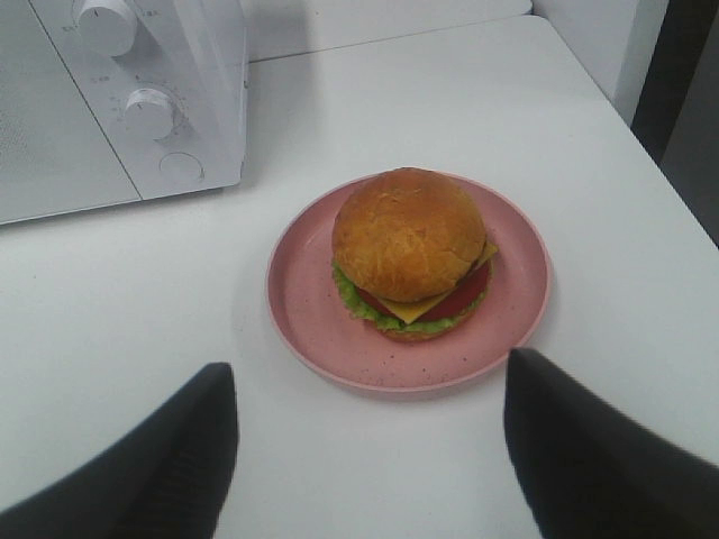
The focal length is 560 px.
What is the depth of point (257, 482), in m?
0.355
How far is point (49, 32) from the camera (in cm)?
39.3
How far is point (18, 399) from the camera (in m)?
0.412
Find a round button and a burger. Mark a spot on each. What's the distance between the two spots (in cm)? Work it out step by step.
Round button: at (181, 167), depth ≈ 49.0 cm
Burger: at (412, 252), depth ≈ 33.1 cm
Offset in the image plane ≈ 20.0 cm
Depth offset = 49.0 - 33.1 = 15.9 cm
Straight-line distance = sqrt(offset in the image plane^2 + depth offset^2) = sqrt(20.0^2 + 15.9^2) = 25.6 cm
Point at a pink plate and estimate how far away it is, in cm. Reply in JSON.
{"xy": [335, 345], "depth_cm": 40.1}
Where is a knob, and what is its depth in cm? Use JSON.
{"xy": [106, 21], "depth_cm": 37.7}
